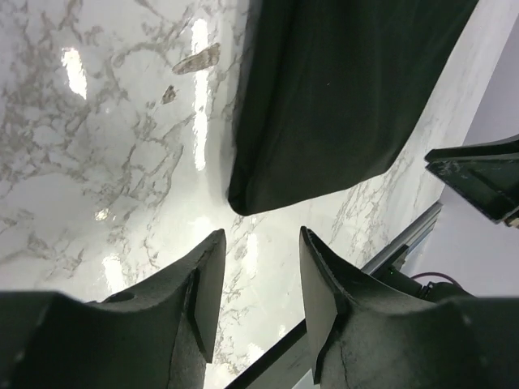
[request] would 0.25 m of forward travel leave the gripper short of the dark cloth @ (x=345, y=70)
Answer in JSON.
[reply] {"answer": false}
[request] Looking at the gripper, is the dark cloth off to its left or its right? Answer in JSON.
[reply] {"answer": "right"}
